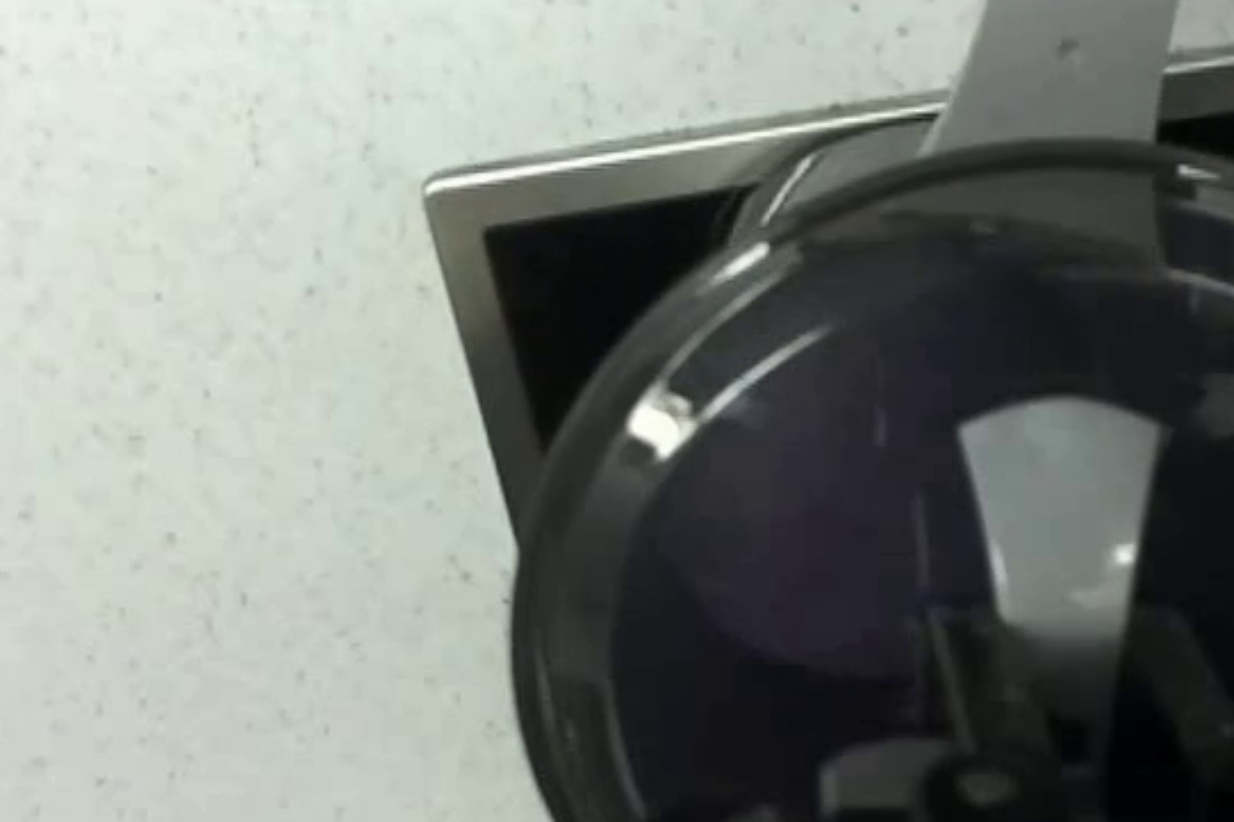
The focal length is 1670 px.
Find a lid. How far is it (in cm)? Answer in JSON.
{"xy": [1062, 383], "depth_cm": 16.7}
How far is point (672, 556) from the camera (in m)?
0.180
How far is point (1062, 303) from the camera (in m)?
0.167
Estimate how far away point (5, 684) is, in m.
0.387
